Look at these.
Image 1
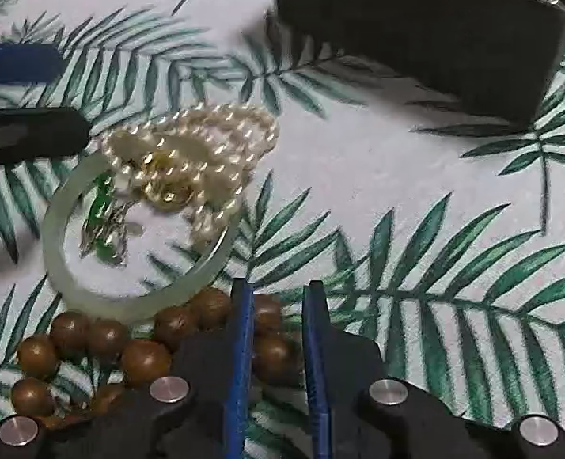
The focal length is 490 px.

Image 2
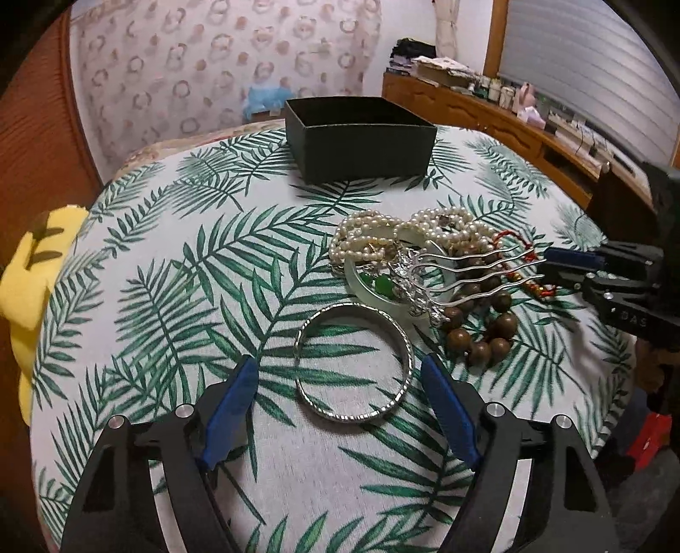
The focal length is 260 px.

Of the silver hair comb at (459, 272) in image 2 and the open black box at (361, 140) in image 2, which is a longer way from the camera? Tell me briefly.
Farther: the open black box
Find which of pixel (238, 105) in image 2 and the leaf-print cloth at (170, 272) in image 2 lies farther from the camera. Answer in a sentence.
Pixel (238, 105) in image 2 is further.
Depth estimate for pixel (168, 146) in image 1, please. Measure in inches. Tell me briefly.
6.8 inches or so.
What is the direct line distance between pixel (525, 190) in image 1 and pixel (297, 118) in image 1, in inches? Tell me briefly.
Close to 3.6 inches.
